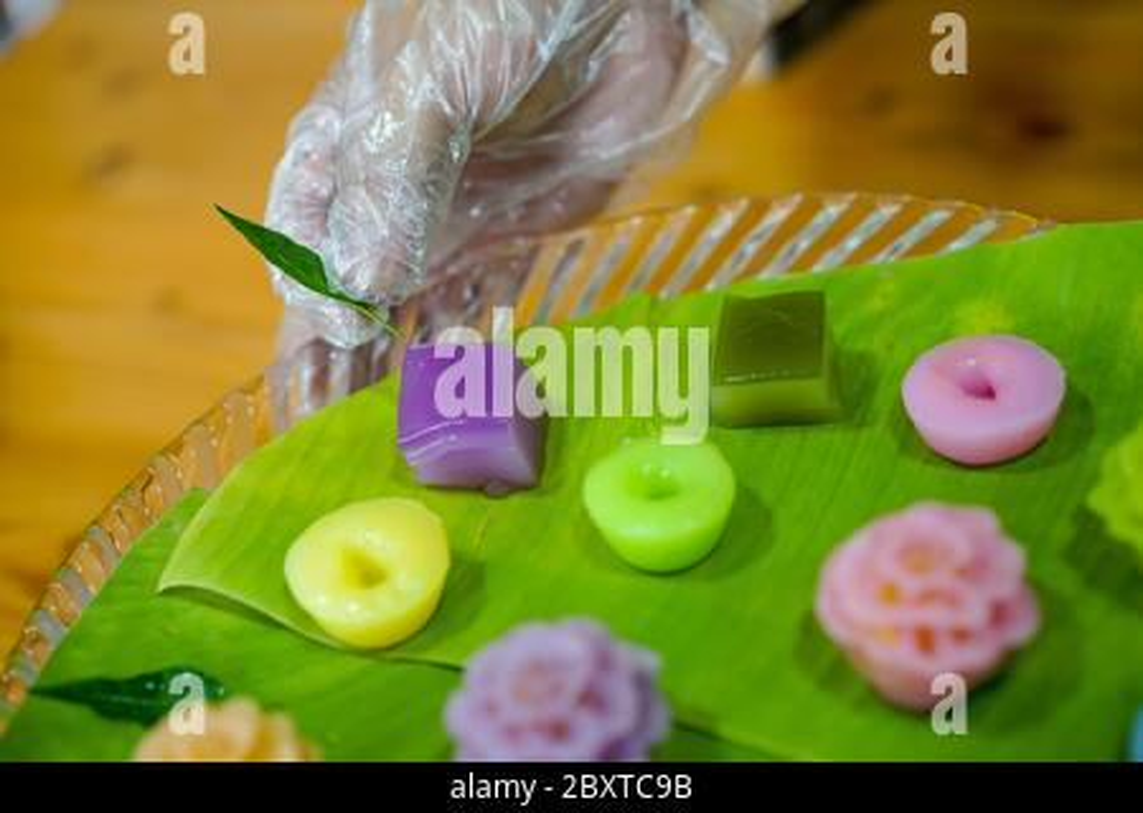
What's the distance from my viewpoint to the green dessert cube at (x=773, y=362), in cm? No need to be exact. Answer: Maybe 58 centimeters.
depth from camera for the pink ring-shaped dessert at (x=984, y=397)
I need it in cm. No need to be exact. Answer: Close to 58 centimeters.
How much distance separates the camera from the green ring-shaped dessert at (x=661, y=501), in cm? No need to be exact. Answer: The green ring-shaped dessert at (x=661, y=501) sits about 56 centimeters away.
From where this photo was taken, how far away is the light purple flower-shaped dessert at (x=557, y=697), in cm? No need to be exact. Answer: 51 centimeters.
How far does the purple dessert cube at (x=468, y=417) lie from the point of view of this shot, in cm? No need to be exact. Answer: 58 centimeters, roughly.
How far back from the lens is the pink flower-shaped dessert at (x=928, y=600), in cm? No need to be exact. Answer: The pink flower-shaped dessert at (x=928, y=600) sits about 52 centimeters away.
